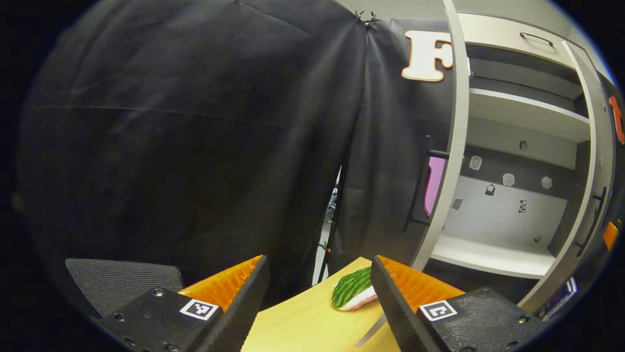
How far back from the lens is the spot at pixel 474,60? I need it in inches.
15.5

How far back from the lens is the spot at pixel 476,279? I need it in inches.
18.2

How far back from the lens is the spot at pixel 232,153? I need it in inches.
19.4

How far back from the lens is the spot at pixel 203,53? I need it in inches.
14.1

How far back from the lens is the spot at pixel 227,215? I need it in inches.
20.5

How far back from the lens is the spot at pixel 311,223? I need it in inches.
32.1

